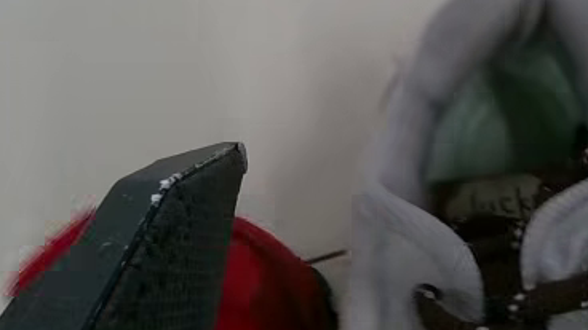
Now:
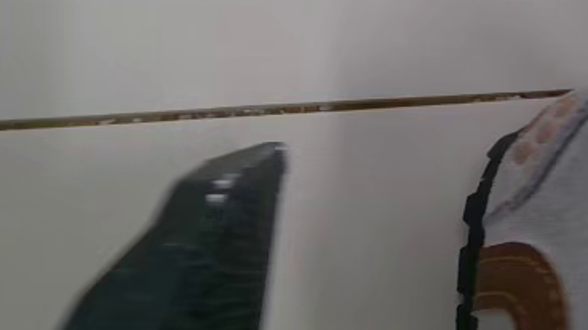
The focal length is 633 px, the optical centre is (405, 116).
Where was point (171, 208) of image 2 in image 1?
on the gripper
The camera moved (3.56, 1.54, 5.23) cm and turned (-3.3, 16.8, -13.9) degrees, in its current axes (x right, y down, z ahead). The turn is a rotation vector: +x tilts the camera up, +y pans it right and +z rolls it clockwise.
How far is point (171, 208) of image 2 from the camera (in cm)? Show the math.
Match in image 1: it moves with the camera, so can't triangulate
Depth: about 7.6 cm
